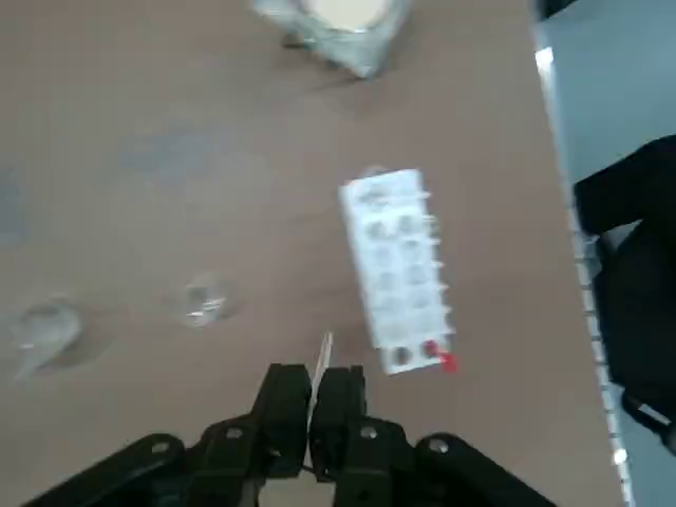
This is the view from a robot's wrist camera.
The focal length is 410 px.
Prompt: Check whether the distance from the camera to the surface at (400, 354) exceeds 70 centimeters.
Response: No.

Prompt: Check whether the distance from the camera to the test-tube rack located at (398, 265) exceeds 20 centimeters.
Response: Yes.

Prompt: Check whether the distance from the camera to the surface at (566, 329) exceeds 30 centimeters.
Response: Yes.

